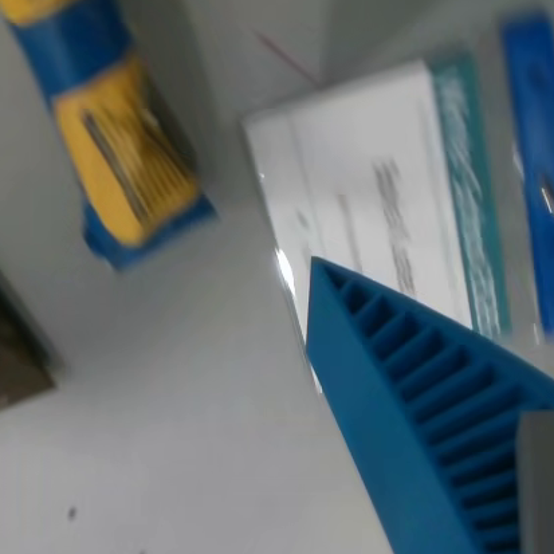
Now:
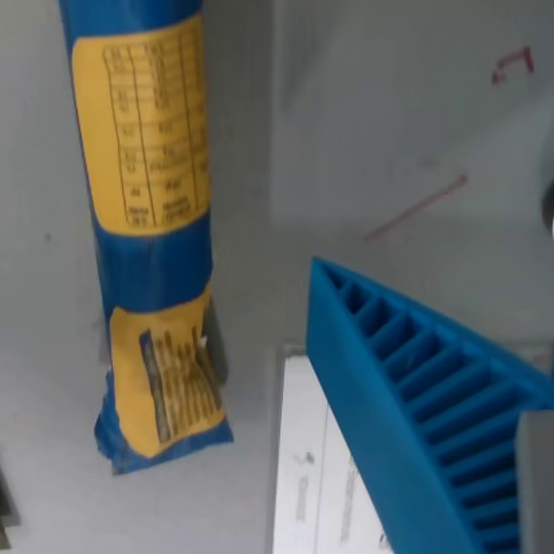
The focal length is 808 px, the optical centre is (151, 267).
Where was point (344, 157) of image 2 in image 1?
out of view
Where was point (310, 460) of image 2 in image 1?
[304, 224]
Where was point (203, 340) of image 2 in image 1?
[149, 114]
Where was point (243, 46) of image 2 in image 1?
out of view
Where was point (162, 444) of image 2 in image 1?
[145, 227]
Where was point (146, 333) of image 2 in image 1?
[87, 115]
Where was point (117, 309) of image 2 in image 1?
[53, 99]
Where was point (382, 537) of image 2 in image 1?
[402, 280]
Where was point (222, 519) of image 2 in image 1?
[243, 307]
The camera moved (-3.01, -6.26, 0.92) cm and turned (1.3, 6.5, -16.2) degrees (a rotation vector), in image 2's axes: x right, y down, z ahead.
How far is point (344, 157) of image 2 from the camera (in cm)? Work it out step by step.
Match in image 1: out of view, so can't triangulate
Depth ~ 22.8 cm
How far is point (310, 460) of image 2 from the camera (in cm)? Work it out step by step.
Match in image 1: (304, 224)
Lens distortion: small
Corrected for the turn = (304, 224) rotated by (-1.3, -6.5, 16.2) degrees = (215, 274)
Shift in y = 274 - 460 = -186 px
Pixels from centre = 274 - 267 = 7 px
Depth = (focal length * move down - pixels from centre * move ahead) / shift = (808 * (-6.26) - 7 * 0.92) / (-186) = (-5058.08 - 6.44) / (-186) = -5064.52 / (-186) = 27.2 cm
